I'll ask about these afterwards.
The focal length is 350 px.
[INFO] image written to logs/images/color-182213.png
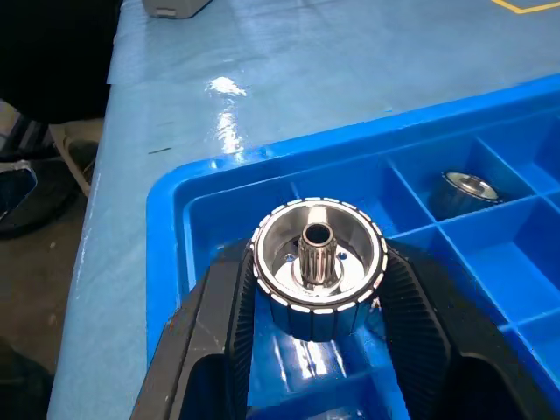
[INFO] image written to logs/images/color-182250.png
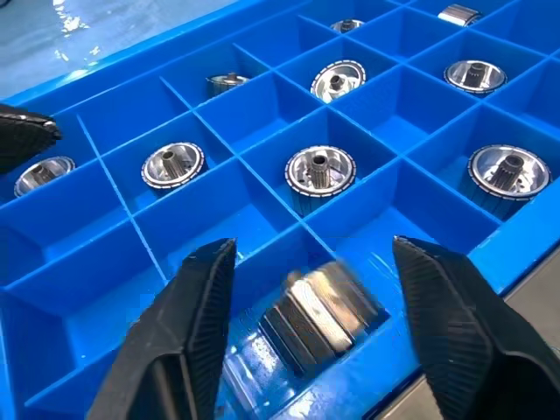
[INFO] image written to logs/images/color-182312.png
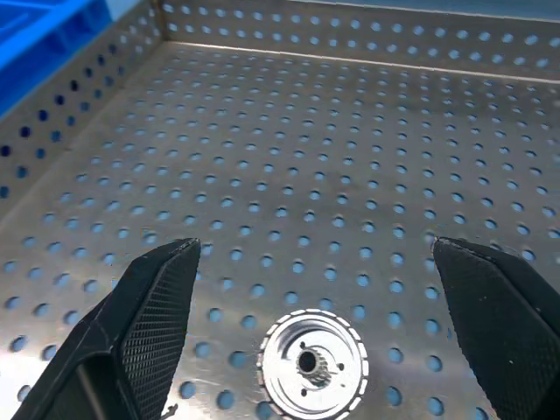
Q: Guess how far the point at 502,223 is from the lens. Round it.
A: roughly 25 centimetres
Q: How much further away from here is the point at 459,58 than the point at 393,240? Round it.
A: roughly 11 centimetres
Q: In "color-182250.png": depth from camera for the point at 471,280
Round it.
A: roughly 7 centimetres
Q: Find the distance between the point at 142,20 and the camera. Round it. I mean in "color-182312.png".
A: roughly 35 centimetres
